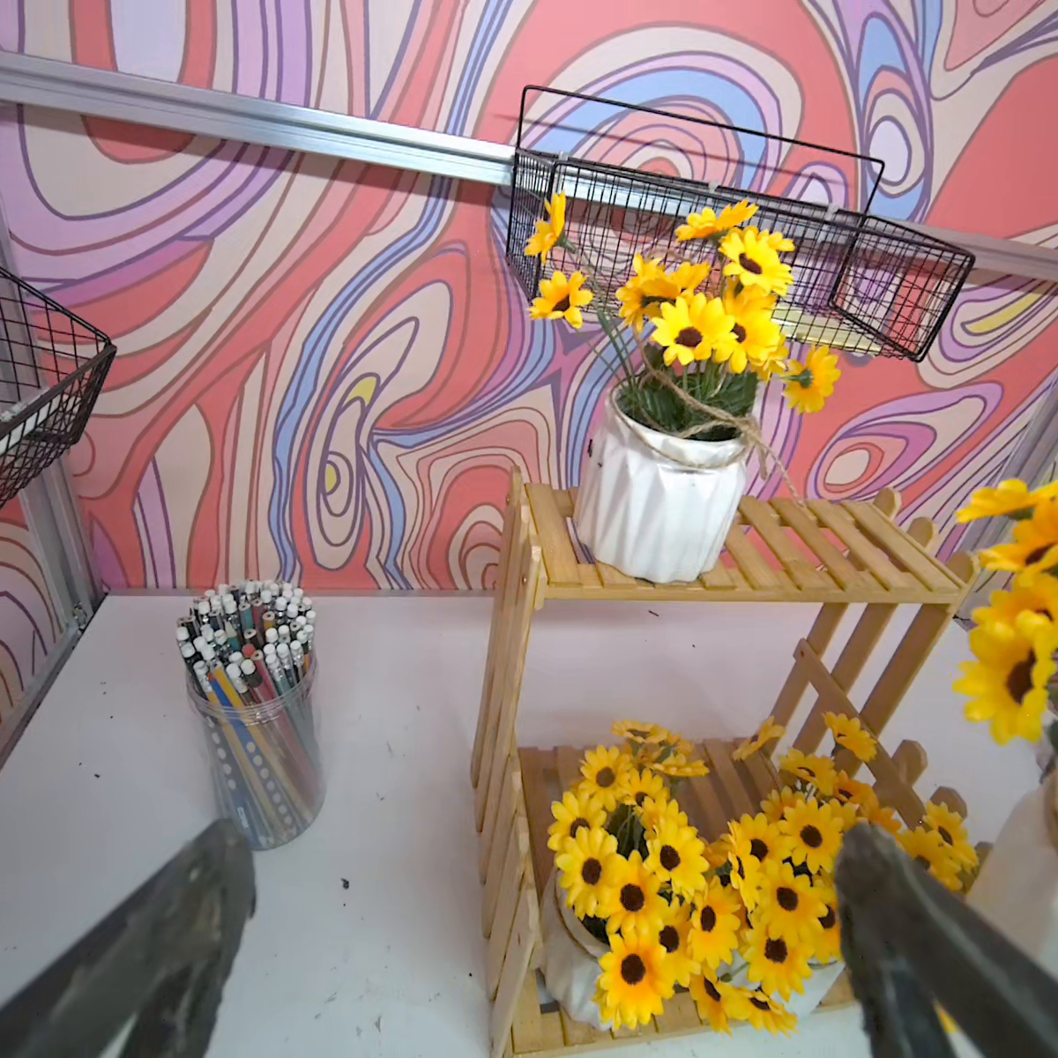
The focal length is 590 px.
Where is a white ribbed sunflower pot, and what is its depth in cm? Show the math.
Location: (661, 490)
Edges: (582, 473), (732, 522)
Apparent span = sqrt((732 - 582)**2 + (522 - 473)**2) = 158 px
Real span ~ 8.5 cm
Distance = focal length * real span / apparent span = 590 * 8.5 / 158 = 31.7 cm
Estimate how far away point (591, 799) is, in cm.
32.7
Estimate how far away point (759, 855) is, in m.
0.342
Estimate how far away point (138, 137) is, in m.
0.489
